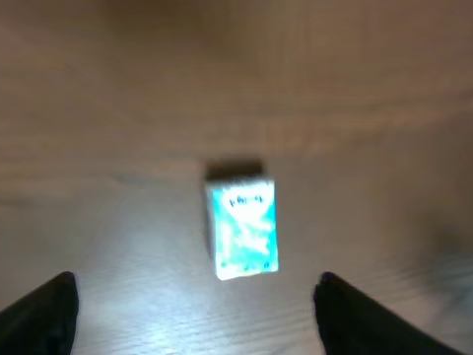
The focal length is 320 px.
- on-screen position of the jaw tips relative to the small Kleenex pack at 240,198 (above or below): below
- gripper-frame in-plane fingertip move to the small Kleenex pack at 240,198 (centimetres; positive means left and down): -3.7, 5.0
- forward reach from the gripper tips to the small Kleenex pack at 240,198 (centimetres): 14.3
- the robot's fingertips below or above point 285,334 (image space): above
